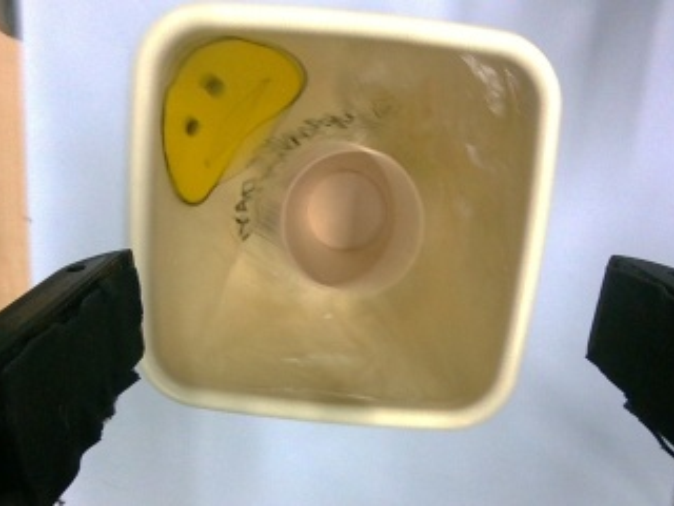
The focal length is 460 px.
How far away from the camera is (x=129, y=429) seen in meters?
0.346

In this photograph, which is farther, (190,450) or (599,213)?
(190,450)

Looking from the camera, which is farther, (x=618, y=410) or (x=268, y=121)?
(x=618, y=410)

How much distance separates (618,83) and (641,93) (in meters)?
0.017

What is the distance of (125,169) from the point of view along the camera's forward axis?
0.313 metres

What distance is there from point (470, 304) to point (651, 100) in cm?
21.4

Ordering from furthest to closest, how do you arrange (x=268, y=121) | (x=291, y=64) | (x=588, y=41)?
1. (x=588, y=41)
2. (x=268, y=121)
3. (x=291, y=64)

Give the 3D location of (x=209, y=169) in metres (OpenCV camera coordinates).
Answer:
(-0.062, -0.040, 0.219)

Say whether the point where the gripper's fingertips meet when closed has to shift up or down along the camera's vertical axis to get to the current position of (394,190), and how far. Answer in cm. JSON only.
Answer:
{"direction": "up", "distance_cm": 4.7}

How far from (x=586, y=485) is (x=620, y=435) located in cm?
4.8

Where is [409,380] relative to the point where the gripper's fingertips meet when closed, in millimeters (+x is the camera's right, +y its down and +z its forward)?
(27, 50, 95)

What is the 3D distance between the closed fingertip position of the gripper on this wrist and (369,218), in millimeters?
196

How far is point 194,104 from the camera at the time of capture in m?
0.188

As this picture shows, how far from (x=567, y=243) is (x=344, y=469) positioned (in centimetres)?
23.6

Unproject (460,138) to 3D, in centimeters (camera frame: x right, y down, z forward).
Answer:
(5.6, -5.2, 20.8)

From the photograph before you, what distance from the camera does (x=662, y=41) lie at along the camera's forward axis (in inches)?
11.84

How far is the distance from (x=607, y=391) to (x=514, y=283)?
0.228 meters

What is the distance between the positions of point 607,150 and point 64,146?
372 mm

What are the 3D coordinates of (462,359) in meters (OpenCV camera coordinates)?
(0.056, 0.048, 0.206)

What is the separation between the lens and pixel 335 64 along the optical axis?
0.189m

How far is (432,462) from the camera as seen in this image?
1.161 feet

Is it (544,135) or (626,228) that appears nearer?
(544,135)

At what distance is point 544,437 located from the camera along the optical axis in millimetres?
350

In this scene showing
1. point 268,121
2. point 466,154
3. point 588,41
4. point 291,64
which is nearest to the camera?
point 291,64

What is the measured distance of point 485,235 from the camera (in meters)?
0.206

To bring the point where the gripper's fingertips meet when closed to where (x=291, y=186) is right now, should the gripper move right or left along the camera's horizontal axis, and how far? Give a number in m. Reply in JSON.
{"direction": "left", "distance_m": 0.035}

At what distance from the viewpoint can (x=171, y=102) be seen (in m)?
0.176
